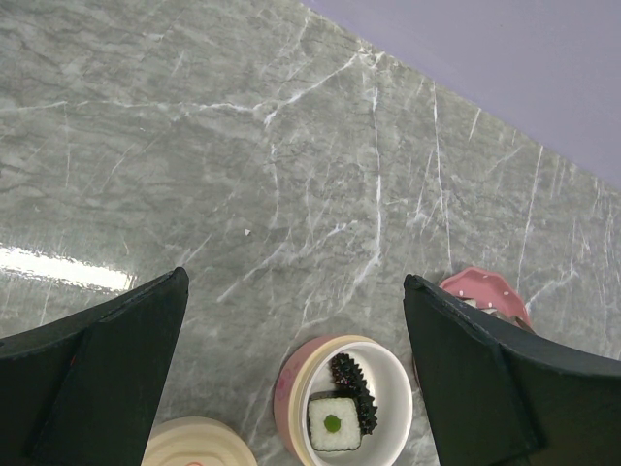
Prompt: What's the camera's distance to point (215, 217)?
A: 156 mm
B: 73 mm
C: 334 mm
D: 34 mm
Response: C

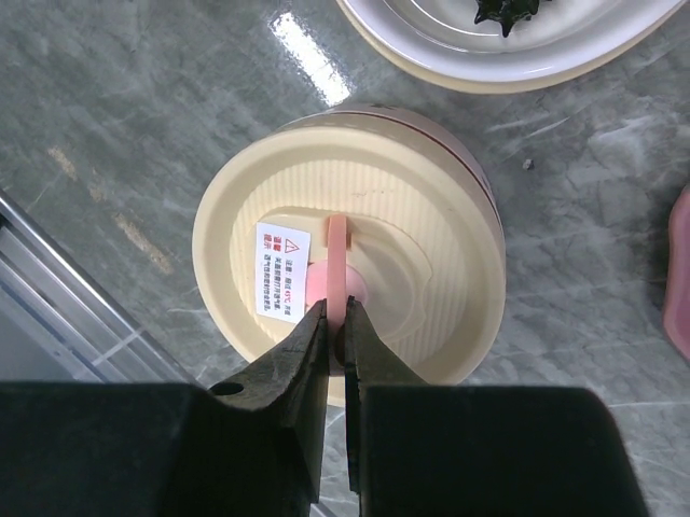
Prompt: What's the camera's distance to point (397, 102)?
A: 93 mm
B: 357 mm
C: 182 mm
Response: C

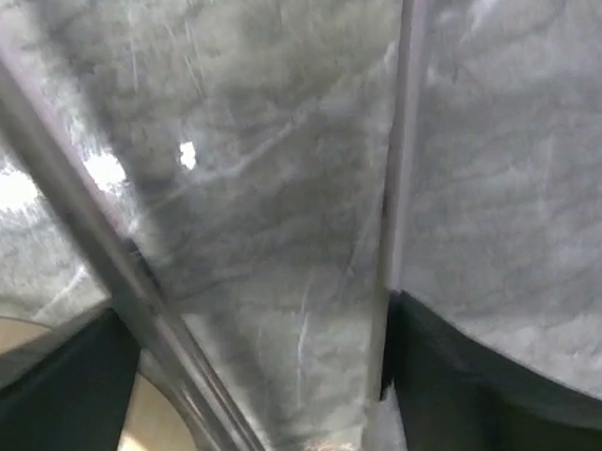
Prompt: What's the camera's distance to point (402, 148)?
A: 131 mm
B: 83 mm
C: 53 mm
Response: A

